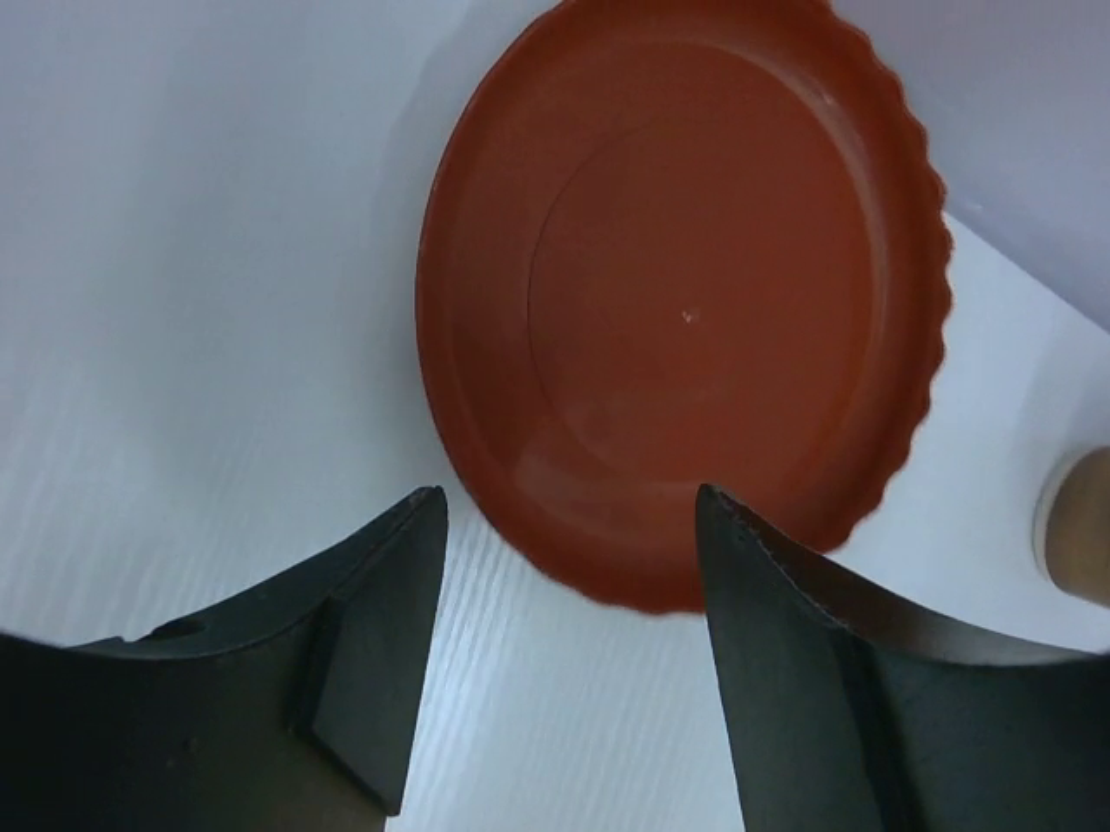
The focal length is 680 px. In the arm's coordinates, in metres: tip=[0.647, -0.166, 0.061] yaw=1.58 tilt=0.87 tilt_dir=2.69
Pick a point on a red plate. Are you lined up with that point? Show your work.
Red plate: at (684, 247)
Where the gripper would land if lowered straight down: (518, 481)
Error right in the image ≈ 0.049 m
Error up in the image ≈ 0.062 m
Image right, in the arm's axes = (cos(yaw), sin(yaw)) = (cos(1.58), sin(1.58)) = (-0.009, 1.000)
Image up, in the arm's axes = (-sin(yaw), cos(yaw)) = (-1.000, -0.009)
Move = error right × image right + error up × image up = 0.049 × (-0.009, 1.000) + 0.062 × (-1.000, -0.009) = (-0.062, 0.048) m
Goal = tip + move = (0.647, -0.166) + (-0.062, 0.048) = (0.585, -0.118) m
Length of the move = √((-0.062)² + 0.048²) = 0.078 m
Lined up (within 0.02 m)? 0.078 ≥ 0.02, so no
